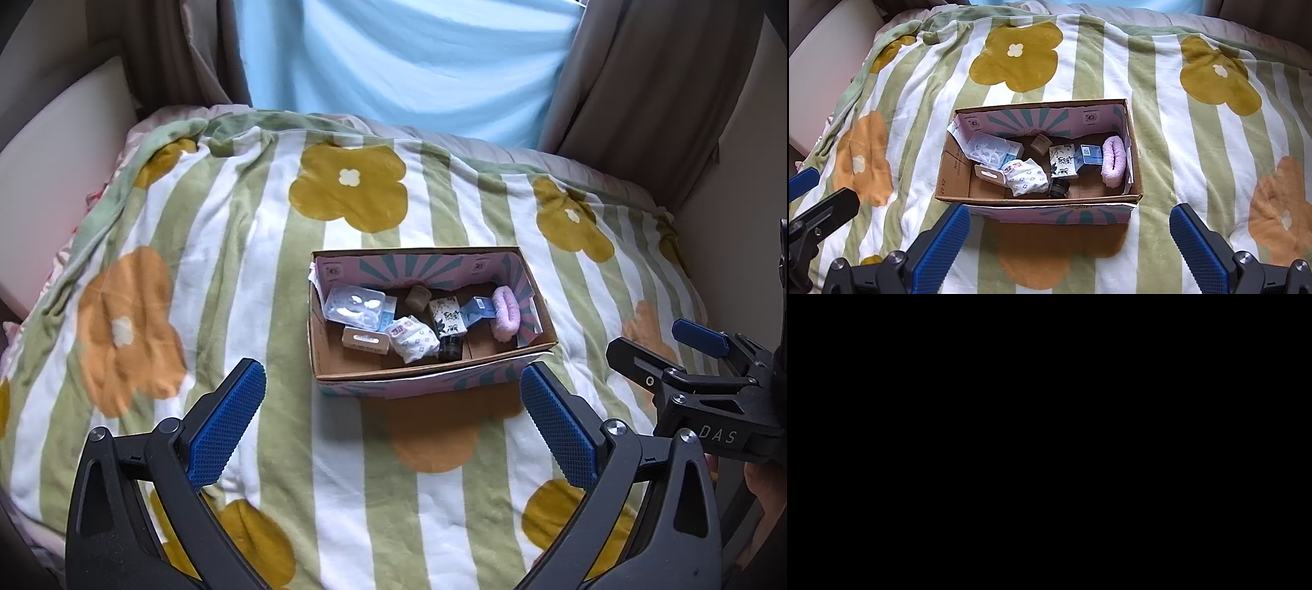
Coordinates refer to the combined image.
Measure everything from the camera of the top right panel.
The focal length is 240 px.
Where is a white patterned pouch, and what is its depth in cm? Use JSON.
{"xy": [1029, 178], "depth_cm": 39.6}
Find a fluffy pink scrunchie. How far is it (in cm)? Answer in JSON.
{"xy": [1114, 161], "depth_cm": 39.5}
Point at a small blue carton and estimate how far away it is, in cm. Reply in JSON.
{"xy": [1089, 158], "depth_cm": 40.1}
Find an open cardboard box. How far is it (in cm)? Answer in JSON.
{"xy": [1044, 209], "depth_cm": 33.0}
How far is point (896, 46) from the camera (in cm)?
55.7
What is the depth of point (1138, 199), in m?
0.31
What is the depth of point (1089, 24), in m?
0.64
